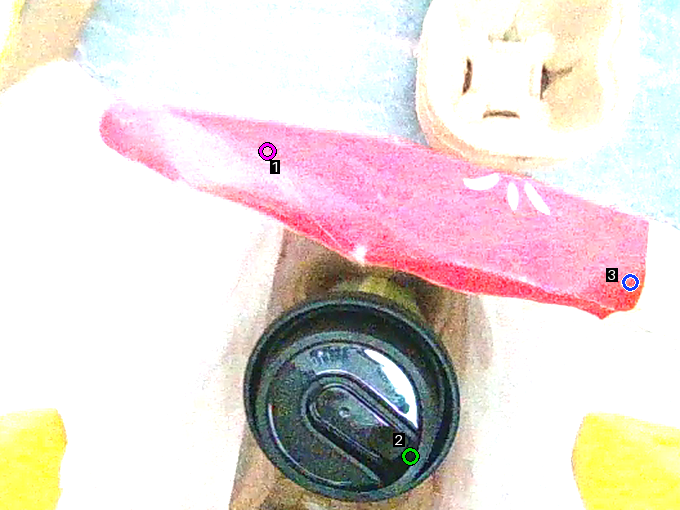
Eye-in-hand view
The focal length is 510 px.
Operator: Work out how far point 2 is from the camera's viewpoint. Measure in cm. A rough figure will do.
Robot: 19
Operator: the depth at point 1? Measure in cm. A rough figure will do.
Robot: 9
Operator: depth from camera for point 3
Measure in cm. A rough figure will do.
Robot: 9
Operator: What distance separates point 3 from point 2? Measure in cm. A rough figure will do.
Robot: 12
